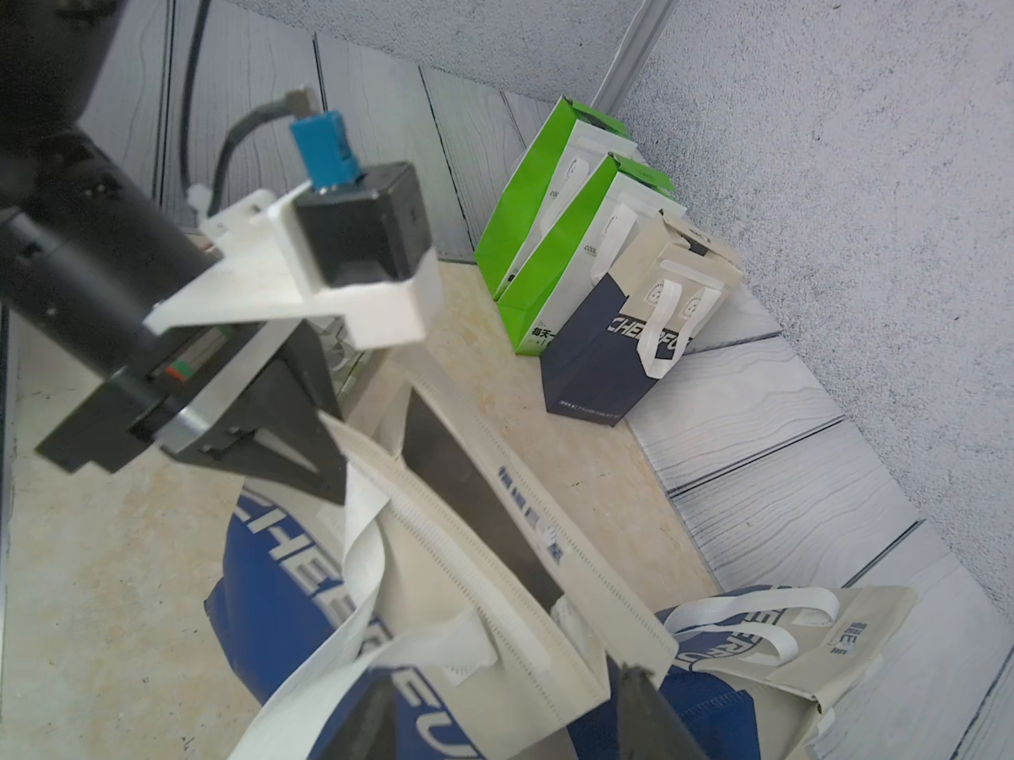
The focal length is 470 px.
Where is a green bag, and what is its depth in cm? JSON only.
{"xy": [579, 134], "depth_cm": 58.8}
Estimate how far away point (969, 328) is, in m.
0.44
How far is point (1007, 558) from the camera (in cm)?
43.7
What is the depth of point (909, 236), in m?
0.47
